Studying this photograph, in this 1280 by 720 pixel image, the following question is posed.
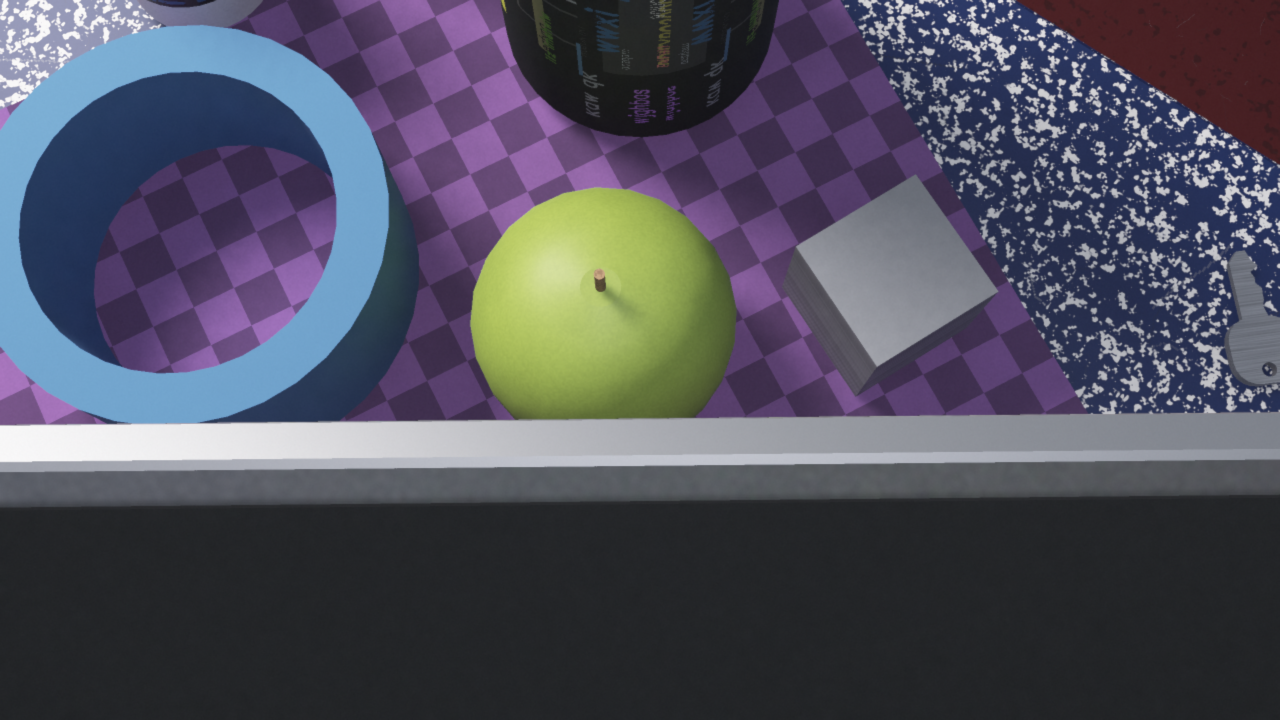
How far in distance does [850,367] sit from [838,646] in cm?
15.2

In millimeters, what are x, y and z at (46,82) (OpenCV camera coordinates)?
(-145, -68, 349)

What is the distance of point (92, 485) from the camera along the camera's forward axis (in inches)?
7.50

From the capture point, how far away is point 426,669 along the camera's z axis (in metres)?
0.228

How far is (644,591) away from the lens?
0.211 m

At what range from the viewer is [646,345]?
12.77 inches

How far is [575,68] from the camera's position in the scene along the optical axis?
356 millimetres

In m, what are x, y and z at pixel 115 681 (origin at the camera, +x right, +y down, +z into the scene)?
(-0.085, 0.052, 0.230)

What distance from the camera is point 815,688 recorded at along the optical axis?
23.3 cm

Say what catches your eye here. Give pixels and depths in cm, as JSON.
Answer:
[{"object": "cube", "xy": [886, 285], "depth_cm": 34.9}]

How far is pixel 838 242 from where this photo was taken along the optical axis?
352 mm

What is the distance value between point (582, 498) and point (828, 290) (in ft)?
0.553

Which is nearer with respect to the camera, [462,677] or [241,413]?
[462,677]

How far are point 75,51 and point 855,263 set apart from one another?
22.9 centimetres

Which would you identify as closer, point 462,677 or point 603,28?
point 462,677

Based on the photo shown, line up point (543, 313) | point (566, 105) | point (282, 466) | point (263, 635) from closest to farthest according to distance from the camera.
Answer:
point (282, 466) < point (263, 635) < point (543, 313) < point (566, 105)

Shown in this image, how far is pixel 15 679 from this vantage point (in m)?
0.229
